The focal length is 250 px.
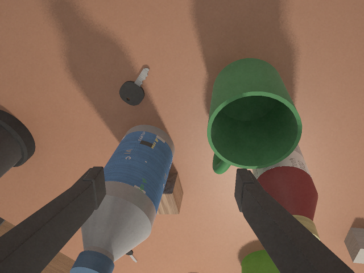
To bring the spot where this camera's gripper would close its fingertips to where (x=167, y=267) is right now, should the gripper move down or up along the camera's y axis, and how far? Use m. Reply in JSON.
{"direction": "down", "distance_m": 0.226}

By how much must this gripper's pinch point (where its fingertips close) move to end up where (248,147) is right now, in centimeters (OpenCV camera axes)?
(7.2, -2.2, 5.5)

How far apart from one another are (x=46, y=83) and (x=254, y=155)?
25.2cm

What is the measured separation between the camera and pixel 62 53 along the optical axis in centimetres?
27.1

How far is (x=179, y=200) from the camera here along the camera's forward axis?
0.336 metres

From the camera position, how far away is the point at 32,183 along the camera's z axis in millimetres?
406

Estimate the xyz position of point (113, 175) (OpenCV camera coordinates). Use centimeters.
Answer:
(-6.5, 3.6, 22.9)

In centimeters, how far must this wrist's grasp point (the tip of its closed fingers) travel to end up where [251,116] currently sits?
13.8

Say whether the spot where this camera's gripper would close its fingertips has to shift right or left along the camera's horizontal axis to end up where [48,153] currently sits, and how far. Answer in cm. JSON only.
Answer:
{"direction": "left", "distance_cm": 18.8}

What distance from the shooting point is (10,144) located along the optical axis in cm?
32.0

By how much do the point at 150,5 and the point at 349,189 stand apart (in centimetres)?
31.8

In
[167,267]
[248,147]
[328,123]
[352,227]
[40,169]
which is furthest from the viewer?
[167,267]

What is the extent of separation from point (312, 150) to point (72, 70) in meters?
0.294

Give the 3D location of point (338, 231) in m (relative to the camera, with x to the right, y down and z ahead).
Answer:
(0.227, 0.138, 0.354)

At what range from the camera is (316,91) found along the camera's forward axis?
0.818ft

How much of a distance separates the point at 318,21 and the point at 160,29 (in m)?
0.143

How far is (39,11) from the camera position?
9.80 inches

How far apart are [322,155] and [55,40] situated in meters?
0.329

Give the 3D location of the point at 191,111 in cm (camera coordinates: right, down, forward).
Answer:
(1.1, -2.9, 28.5)

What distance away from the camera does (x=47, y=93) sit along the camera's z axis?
11.94 inches

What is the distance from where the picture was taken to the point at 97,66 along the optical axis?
272mm

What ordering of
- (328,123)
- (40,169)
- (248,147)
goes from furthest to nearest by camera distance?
(40,169) → (328,123) → (248,147)

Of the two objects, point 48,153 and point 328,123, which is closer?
point 328,123

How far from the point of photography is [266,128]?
0.247m

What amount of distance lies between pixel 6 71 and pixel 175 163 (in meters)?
0.235

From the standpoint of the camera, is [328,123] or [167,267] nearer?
[328,123]
